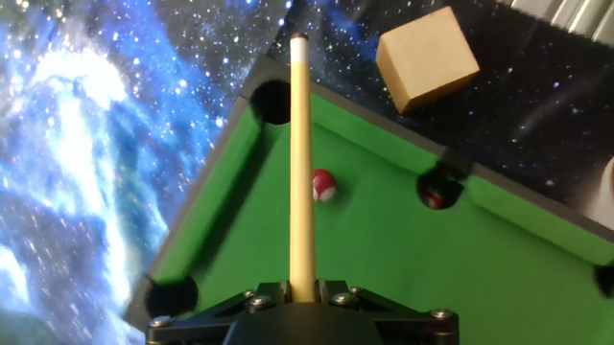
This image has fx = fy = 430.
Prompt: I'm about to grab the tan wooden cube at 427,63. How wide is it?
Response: approximately 7.4 cm

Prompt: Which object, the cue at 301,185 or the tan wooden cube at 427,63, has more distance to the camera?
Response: the tan wooden cube

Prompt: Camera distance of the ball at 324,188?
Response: approximately 31.9 cm

